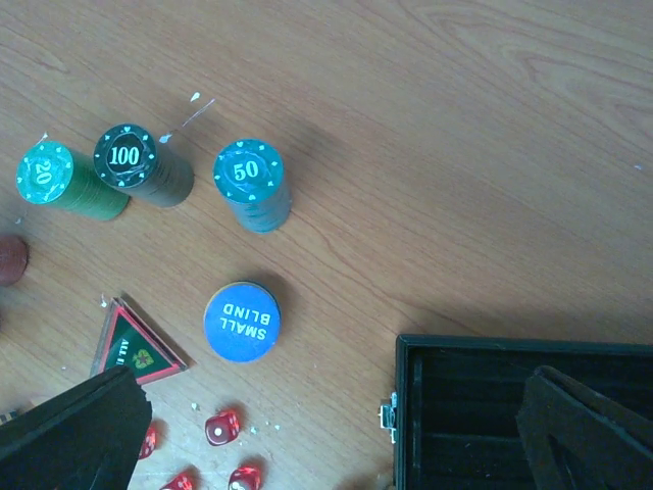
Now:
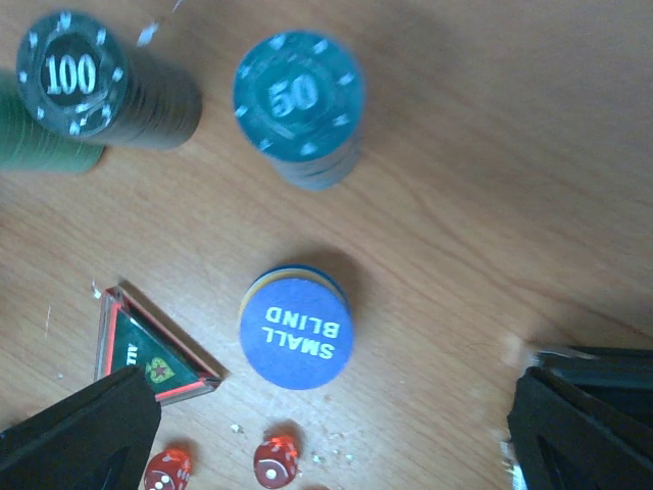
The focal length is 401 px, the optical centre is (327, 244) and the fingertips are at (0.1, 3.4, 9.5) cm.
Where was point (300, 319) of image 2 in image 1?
[245, 311]
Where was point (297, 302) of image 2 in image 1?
[244, 300]
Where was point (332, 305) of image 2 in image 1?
[266, 303]
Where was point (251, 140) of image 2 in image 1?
[221, 192]
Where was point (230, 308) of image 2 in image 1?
[198, 314]
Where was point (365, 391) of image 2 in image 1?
[290, 374]
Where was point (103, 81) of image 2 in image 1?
[143, 158]
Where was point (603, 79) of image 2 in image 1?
[432, 173]
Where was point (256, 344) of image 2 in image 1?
[215, 330]
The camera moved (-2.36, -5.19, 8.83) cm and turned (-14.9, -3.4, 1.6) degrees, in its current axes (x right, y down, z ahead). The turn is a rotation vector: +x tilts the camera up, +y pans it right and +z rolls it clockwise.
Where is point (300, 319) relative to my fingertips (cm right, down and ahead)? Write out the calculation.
Same point in image 1: (245, 311)
Lens distortion: small
With the camera's turn undone = (245, 311) rotated by (14.9, 3.4, -1.6) degrees = (271, 208)
Disparity in y = 208 - 319 = -111 px
Pixels from centre = 208 - 244 = -36 px
Depth = (focal length × move down - pixels from centre × move ahead) / disparity = (401 × (-5.19) - (-36) × 8.83) / (-111) = (-2081.19 - (-317.88)) / (-111) = -1763.31 / (-111) = 15.9 cm
Right of the camera = (x - centre x) × depth / focal length = (300 - 327) × 15.9 / 401 = -1.1 cm
Down from the camera = (y - centre y) × depth / focal length = (319 - 244) × 15.9 / 401 = 3.0 cm
From the fingertips = (right, down, depth) - fingertips = (-1.1, 3.0, 15.9) - (0.1, 3.4, 9.5) = (-1.2, -0.4, 6.4) cm
If I closed now, would that point be between the fingertips? no
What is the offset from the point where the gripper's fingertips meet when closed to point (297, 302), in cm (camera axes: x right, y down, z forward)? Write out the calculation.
Same point in image 1: (244, 300)
Lens distortion: small
With the camera's turn undone = (244, 300) rotated by (14.9, 3.4, -1.6) degrees = (269, 197)
Disparity in y = 197 - 302 = -105 px
Pixels from centre = 197 - 244 = -47 px
Depth = (focal length × move down - pixels from centre × move ahead) / disparity = (401 × (-5.19) - (-47) × 8.83) / (-105) = (-2081.19 - (-415.01)) / (-105) = -1666.18 / (-105) = 15.9 cm
Right of the camera = (x - centre x) × depth / focal length = (297 - 327) × 15.9 / 401 = -1.2 cm
Down from the camera = (y - centre y) × depth / focal length = (302 - 244) × 15.9 / 401 = 2.3 cm
From the fingertips = (right, down, depth) - fingertips = (-1.2, 2.3, 15.9) - (0.1, 3.4, 9.5) = (-1.3, -1.1, 6.4) cm
If I closed now, would that point be between the fingertips? no
